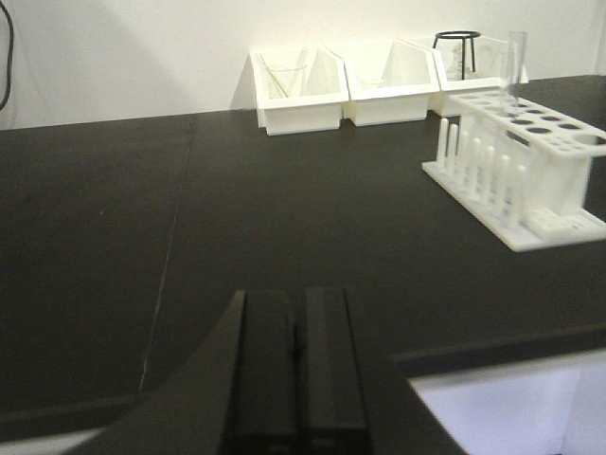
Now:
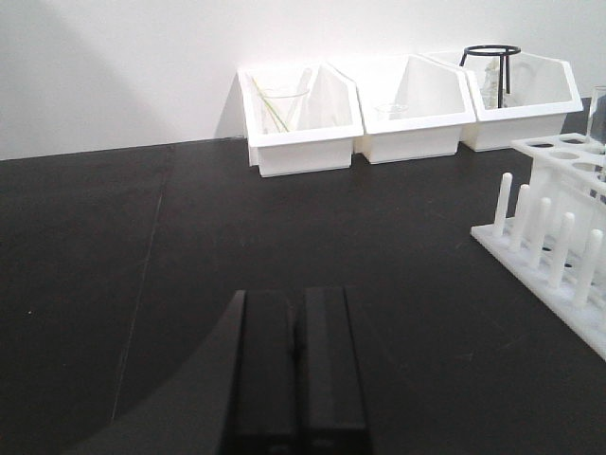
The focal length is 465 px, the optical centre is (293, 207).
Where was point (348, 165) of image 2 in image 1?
[337, 127]
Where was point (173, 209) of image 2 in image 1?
[199, 156]
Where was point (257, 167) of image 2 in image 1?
[264, 128]
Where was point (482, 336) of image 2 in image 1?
[414, 222]
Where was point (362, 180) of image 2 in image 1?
[347, 137]
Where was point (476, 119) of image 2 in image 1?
[440, 89]
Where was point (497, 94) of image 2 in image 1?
[462, 71]
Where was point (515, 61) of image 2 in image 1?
[479, 45]
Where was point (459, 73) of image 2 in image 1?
[427, 52]
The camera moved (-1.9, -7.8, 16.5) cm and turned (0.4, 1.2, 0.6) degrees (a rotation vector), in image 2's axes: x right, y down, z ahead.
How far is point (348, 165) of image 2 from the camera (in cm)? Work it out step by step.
Match in image 1: (337, 127)
Lens distortion: small
With the camera's turn undone = (337, 127) rotated by (-0.4, -1.2, -0.6) degrees = (326, 130)
Parallax in y = 130 - 165 = -35 px
Pixels from centre = 130 - 207 = -77 px
Depth = (focal length × move down - pixels from centre × move ahead) / parallax = (465 × (-7.8) - (-77) × 16.5) / (-35) = (-3627 - (-1270.5)) / (-35) = -2356.5 / (-35) = 67.3 cm
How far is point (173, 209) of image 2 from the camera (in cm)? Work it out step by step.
Match in image 1: (199, 156)
Lens distortion: small
With the camera's turn undone = (199, 156) rotated by (-0.4, -1.2, -0.6) degrees = (188, 160)
Parallax in y = 160 - 209 = -49 px
Pixels from centre = 160 - 207 = -47 px
Depth = (focal length × move down - pixels from centre × move ahead) / parallax = (465 × (-7.8) - (-47) × 16.5) / (-49) = (-3627 - (-775.5)) / (-49) = -2851.5 / (-49) = 58.2 cm
